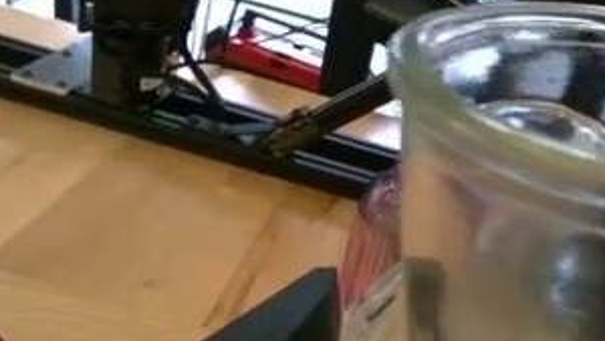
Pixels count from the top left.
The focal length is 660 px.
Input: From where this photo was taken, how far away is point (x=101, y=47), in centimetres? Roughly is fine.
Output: 57 centimetres
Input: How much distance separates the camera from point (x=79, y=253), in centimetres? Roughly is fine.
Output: 46 centimetres
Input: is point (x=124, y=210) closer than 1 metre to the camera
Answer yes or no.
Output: yes
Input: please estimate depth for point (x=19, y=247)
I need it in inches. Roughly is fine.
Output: 18 inches
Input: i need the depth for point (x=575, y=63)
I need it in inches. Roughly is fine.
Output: 3 inches
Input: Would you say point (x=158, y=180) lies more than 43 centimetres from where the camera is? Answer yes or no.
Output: yes
